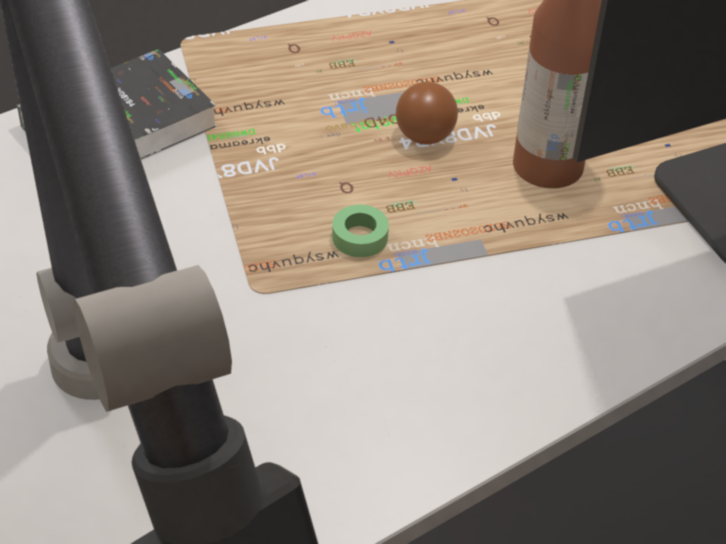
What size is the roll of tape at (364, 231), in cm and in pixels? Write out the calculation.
True size ≈ 5.5 cm
Edge pixels: (332, 231), (388, 231)
Size in pixels = 388 - 332 = 56 px
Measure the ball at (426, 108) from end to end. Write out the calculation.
True size ≈ 6.5 cm
Edge pixels: (426, 81), (426, 143)
Size in pixels = 143 - 81 = 62 px
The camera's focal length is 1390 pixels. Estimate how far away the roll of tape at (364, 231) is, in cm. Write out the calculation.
Distance = focal length · true size / size in pixels = 1390 · 5.5 / 56 = 136.5 cm
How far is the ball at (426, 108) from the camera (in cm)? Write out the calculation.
Distance = focal length · true size / size in pixels = 1390 · 6.5 / 62 = 145.7 cm
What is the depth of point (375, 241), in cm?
136.4
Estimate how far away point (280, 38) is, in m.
1.617
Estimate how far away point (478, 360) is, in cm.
128.9
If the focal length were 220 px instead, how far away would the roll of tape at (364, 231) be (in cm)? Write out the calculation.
Distance = focal length · true size / size in pixels = 220 · 5.5 / 56 = 21.6 cm
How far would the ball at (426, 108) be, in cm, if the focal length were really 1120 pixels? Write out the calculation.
Distance = focal length · true size / size in pixels = 1120 · 6.5 / 62 = 117.4 cm
